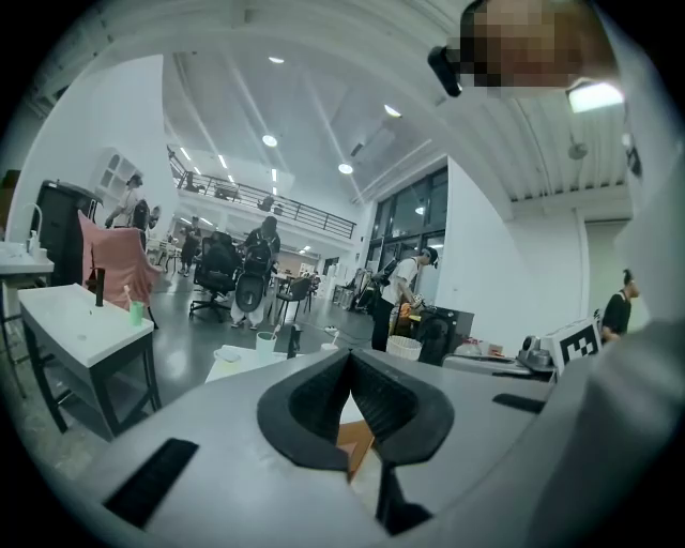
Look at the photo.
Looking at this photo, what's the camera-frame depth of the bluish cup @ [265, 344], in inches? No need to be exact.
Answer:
around 22 in
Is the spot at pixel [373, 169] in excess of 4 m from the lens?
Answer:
yes
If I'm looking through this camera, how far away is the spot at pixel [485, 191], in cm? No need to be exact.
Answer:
around 152 cm
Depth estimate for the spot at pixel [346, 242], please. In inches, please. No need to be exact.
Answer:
around 270 in
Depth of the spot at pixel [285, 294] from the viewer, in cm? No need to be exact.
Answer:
around 250 cm
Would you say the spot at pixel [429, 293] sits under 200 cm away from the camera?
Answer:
no
